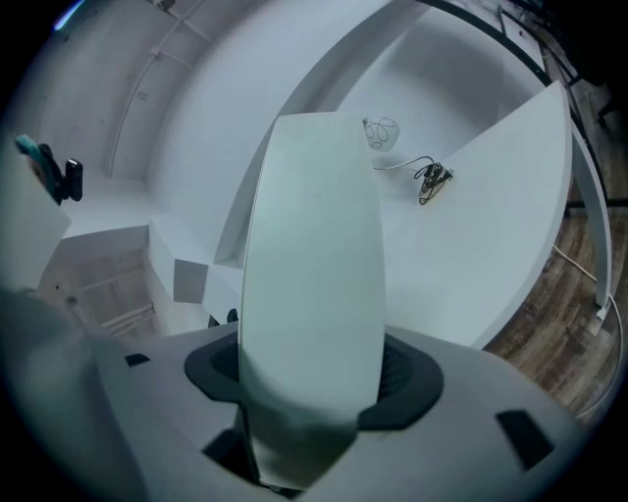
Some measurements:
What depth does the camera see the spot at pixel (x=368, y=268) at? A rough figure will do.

73mm

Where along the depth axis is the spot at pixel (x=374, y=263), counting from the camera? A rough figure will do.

74mm

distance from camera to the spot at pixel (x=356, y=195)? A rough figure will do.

84mm

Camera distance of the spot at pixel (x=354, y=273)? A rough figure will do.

73mm

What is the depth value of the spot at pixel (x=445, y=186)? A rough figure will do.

378mm

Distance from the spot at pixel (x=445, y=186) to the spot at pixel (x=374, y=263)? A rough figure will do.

557mm

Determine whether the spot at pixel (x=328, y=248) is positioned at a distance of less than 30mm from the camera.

no

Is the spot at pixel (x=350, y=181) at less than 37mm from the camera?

no

